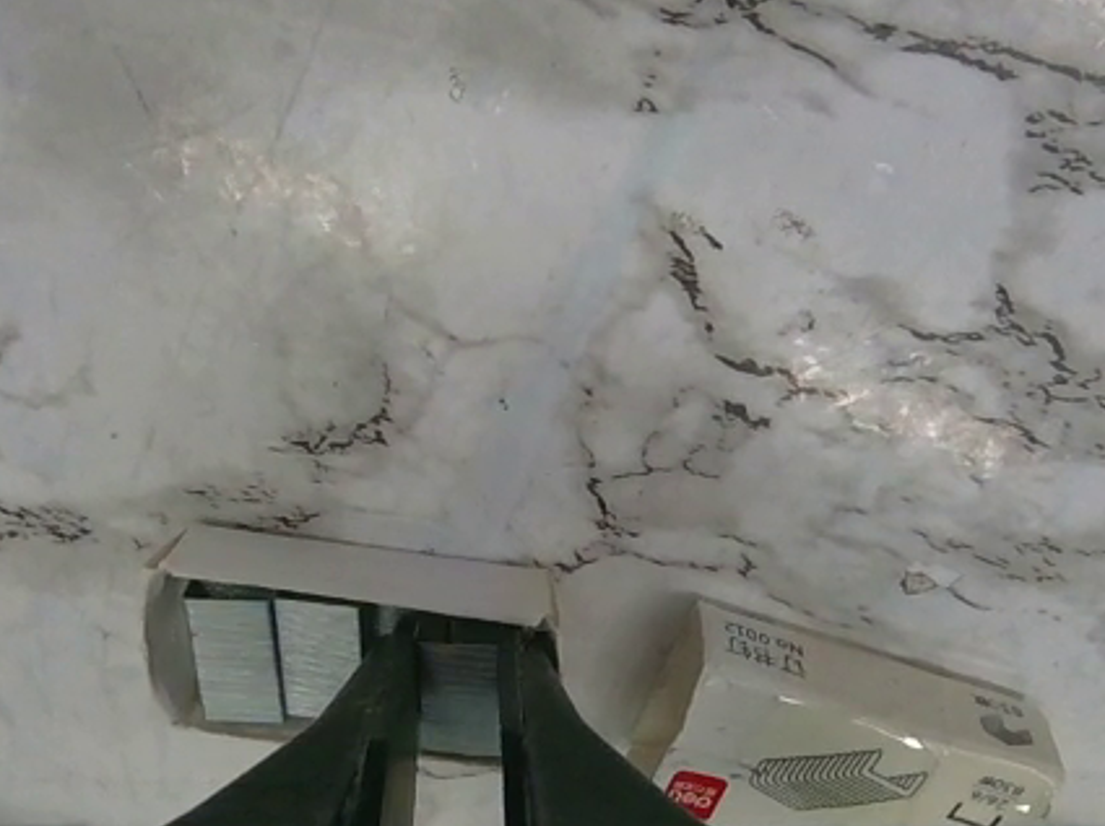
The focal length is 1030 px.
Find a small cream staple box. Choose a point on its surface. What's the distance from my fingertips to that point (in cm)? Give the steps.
Where the fingertips would meet: pixel (461, 657), depth ≈ 14.9 cm
Small cream staple box: pixel (783, 731), depth ≈ 14.2 cm
Ahead = object depth - fingertip depth = 14.2 - 14.9 = -0.7 cm
Right of the fingertips ≈ 4.5 cm
Down from the fingertips ≈ 0.9 cm
Straight-line distance = √(ahead² + right² + down²) = √((-0.7)² + 4.5² + 0.9²) = 4.6 cm
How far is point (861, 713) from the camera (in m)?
0.14
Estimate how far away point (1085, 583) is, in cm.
14.2
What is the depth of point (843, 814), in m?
0.15
